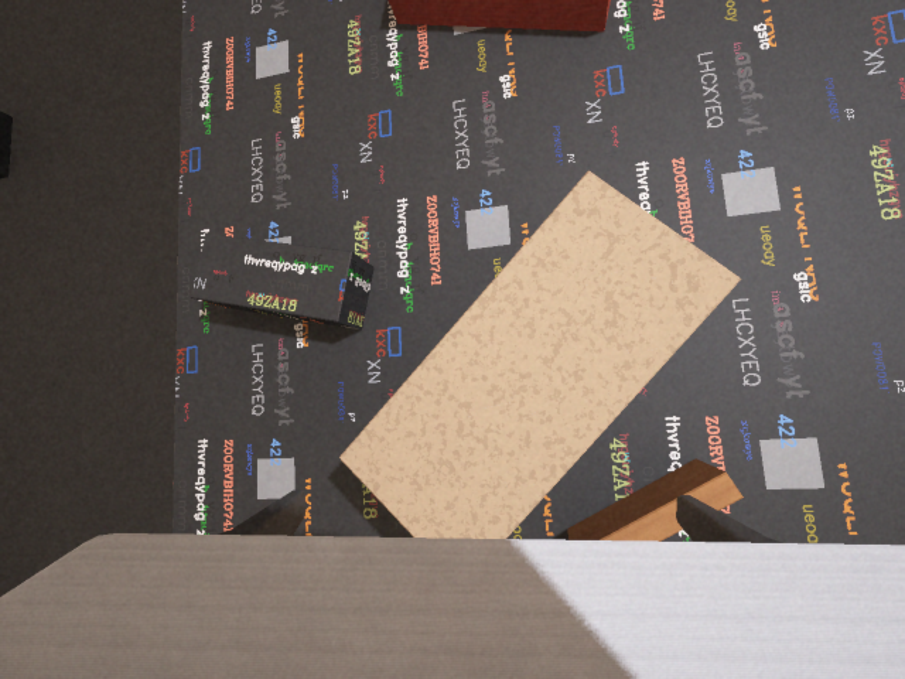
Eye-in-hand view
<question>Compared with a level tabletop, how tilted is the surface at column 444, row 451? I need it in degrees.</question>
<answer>0</answer>
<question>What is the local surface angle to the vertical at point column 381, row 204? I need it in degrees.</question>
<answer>90</answer>
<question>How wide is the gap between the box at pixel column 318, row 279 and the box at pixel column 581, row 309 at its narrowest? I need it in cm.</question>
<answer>6.9</answer>
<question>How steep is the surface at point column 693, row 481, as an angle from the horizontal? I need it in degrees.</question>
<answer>89</answer>
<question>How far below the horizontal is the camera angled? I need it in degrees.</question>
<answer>76</answer>
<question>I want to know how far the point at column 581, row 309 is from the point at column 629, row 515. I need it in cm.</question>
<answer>11.4</answer>
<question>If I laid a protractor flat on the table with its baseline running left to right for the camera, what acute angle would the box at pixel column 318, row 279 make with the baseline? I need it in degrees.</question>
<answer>11</answer>
